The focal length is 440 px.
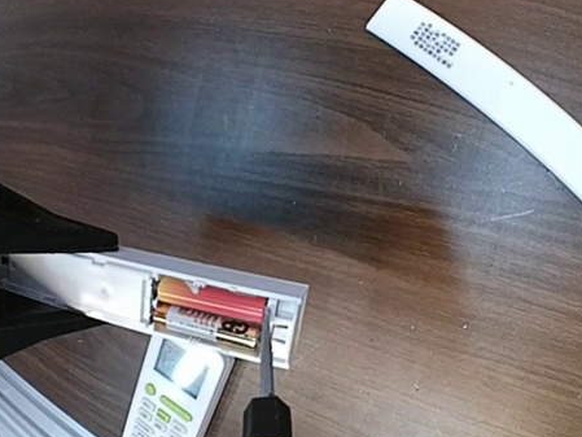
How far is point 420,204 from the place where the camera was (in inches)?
8.64

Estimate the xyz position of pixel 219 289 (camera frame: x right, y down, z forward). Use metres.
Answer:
(-0.026, 0.026, 0.160)

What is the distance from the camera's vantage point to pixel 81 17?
31.6 centimetres

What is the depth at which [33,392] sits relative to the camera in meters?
0.346

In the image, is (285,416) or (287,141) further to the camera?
(287,141)

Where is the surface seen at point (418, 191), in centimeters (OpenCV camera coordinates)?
(6.5, -1.4, 22.0)

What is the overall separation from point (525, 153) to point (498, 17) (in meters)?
0.074

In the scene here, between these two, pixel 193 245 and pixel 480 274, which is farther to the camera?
pixel 193 245

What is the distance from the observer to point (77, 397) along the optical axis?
12.62 inches

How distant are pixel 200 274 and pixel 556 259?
170mm

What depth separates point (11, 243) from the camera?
143 millimetres

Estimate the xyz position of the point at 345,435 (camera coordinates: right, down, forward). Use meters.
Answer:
(0.033, 0.125, 0.233)

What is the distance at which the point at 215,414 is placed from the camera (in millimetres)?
266

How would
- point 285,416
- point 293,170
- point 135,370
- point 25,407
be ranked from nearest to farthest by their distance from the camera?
point 285,416 → point 293,170 → point 135,370 → point 25,407

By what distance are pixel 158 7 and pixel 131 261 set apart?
21.0 cm

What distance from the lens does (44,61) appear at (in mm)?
333

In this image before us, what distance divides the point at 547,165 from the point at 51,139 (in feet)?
1.163

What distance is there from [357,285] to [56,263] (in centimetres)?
15.0

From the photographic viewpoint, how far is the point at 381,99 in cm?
22.6

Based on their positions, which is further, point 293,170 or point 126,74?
point 126,74

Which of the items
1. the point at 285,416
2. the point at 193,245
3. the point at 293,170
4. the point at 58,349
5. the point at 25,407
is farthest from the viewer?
the point at 25,407

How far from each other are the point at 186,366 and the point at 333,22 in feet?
0.732

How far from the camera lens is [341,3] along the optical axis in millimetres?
234
